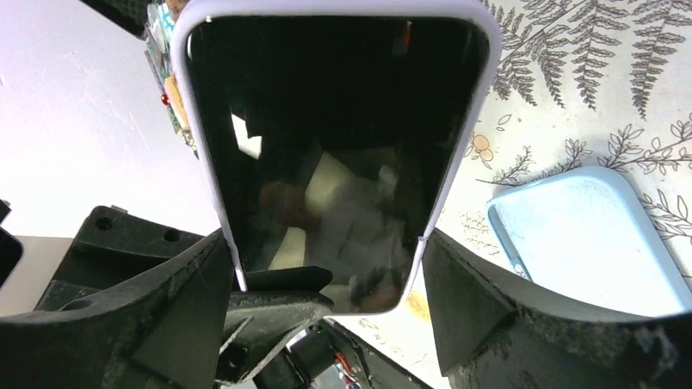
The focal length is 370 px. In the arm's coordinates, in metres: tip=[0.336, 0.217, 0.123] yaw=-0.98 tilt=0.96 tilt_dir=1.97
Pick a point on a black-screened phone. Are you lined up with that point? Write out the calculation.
Black-screened phone: at (332, 131)
Spot straight below the gripper: (505, 136)
Offset right in the image: about 0.014 m (measured parallel to the ground, though from here the point appears left of the landing spot)
Offset up in the image: about 0.058 m
Image right, in the arm's axes = (cos(yaw), sin(yaw)) = (cos(-0.98), sin(-0.98)) = (0.557, -0.830)
Image up, in the arm's axes = (-sin(yaw), cos(yaw)) = (0.830, 0.557)
Move = offset right * image right + offset up * image up = 0.014 * (0.557, -0.830) + 0.058 * (0.830, 0.557) = (0.056, 0.021) m
Goal = tip + move = (0.336, 0.217) + (0.056, 0.021) = (0.392, 0.238) m
Distance to move = sqrt(0.056^2 + 0.021^2) = 0.060 m
Lined up (within 0.02 m)? 0.060 >= 0.02, so no
